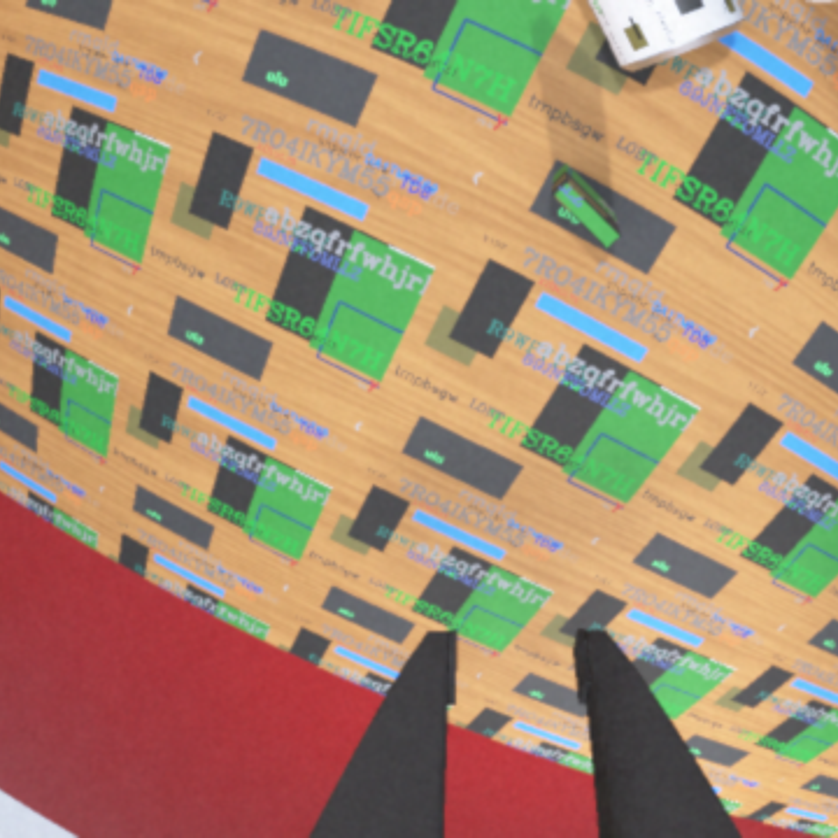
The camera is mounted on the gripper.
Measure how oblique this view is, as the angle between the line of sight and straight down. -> 32 deg
